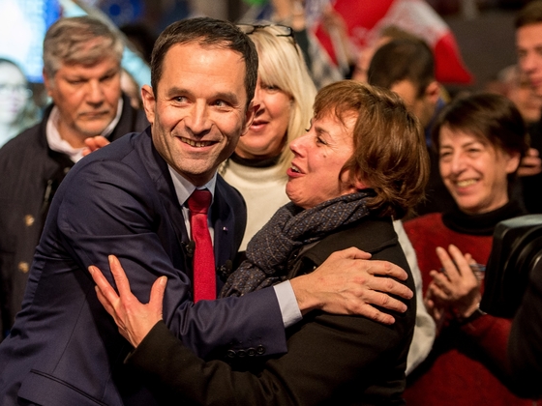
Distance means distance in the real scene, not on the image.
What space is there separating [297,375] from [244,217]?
34.1 inches

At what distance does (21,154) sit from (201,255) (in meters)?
1.40

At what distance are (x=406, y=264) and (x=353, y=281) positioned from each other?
28 cm

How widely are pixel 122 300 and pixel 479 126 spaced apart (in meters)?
1.86

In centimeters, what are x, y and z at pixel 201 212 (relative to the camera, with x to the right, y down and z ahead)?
(-23, 3, 261)

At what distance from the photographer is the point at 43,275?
2417mm

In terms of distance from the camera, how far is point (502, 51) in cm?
911

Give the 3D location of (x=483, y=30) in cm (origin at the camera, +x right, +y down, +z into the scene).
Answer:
(242, -197, 915)

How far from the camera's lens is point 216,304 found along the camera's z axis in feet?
7.53

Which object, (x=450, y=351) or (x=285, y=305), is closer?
(x=285, y=305)

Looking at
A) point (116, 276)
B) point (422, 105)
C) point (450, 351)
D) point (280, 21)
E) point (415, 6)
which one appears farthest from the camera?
point (415, 6)

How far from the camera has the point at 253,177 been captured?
3330 mm

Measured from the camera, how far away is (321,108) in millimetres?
2627

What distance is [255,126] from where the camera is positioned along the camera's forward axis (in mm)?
3287

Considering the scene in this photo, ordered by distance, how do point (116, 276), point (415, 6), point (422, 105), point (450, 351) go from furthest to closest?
point (415, 6)
point (422, 105)
point (450, 351)
point (116, 276)

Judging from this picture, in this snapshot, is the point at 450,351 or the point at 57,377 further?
the point at 450,351

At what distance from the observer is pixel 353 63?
6734mm

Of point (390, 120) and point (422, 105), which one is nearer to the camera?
point (390, 120)

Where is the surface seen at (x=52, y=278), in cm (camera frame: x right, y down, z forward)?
(-65, 23, 240)

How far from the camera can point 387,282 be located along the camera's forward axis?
91.6 inches

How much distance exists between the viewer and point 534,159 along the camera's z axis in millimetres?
3594

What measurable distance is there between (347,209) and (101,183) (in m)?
0.75

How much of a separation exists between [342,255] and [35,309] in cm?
93
